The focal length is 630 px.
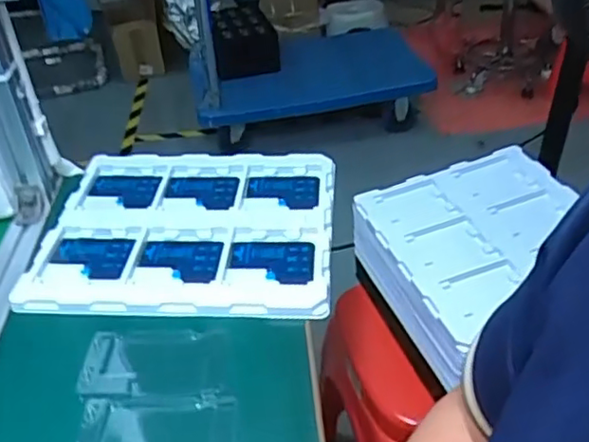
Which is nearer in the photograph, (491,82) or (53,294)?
(53,294)

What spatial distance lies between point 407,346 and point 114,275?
17.94 inches

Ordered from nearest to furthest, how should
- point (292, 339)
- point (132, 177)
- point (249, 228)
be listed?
point (292, 339) → point (249, 228) → point (132, 177)

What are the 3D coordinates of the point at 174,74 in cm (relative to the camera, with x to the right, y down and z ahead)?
(-53.2, -65.3, 282.1)

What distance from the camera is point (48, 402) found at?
54.9 centimetres

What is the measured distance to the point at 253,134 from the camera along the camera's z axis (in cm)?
208.3

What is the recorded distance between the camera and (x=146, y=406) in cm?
52.9

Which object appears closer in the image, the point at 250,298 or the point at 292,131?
the point at 250,298

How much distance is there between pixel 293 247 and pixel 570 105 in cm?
57.7

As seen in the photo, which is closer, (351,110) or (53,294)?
(53,294)

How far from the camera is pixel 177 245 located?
0.694 m

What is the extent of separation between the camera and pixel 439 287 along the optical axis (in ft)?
2.585

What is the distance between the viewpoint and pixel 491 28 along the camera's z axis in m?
2.631

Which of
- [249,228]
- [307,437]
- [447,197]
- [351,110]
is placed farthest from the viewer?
[351,110]

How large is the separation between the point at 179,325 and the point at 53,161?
317 millimetres

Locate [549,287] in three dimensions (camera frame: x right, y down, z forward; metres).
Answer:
(0.115, 0.030, 0.288)

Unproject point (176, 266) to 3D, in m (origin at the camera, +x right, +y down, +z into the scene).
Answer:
(-0.124, 0.048, 0.669)

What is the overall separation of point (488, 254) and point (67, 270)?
20.22 inches

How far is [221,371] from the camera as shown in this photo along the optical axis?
1.825ft

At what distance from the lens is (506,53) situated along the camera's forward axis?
88.66 inches

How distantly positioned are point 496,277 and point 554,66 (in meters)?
1.641

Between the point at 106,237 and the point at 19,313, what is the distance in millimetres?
125

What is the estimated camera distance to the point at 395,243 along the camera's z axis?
85.8 cm
